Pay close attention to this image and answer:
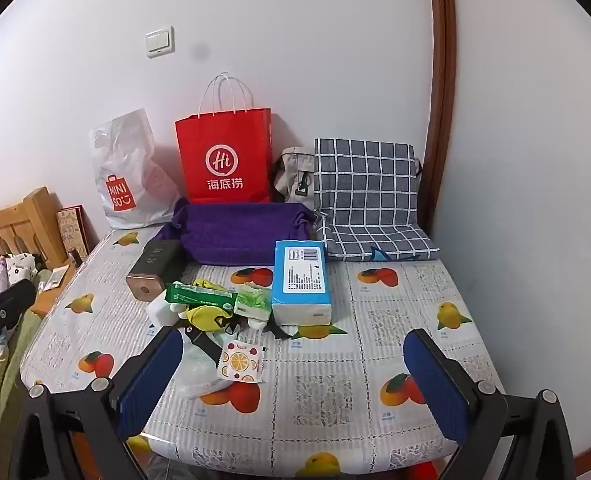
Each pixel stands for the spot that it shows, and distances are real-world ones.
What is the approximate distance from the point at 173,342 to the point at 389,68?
79.5cm

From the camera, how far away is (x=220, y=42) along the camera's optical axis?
548mm

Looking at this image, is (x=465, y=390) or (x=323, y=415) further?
(x=323, y=415)

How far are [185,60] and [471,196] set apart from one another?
0.859m

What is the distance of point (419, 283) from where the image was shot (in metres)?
0.481

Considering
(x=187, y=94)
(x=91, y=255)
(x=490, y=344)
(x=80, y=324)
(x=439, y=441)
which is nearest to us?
(x=439, y=441)

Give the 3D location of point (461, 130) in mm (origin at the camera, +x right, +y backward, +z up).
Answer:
(458, -577, 309)

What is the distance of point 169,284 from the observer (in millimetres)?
382

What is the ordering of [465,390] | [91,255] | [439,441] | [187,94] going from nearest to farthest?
[465,390]
[439,441]
[91,255]
[187,94]

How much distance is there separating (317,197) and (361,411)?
0.458 metres

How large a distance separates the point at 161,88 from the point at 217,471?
884 mm

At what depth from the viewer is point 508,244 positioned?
437 millimetres

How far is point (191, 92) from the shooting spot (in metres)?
0.622

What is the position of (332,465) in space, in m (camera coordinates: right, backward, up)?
(0.045, -0.224, -0.265)

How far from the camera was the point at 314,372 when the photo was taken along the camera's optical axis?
0.334 meters

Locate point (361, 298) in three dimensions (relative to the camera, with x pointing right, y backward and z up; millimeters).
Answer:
(118, -452, -104)

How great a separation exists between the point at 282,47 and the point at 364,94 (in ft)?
0.864

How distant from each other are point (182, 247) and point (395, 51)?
0.754 meters

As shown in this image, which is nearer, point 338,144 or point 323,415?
point 323,415

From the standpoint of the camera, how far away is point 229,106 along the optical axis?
25.81 inches

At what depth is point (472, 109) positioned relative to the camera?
1.670ft

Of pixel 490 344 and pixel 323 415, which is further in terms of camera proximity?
pixel 490 344

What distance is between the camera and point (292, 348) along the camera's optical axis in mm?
367
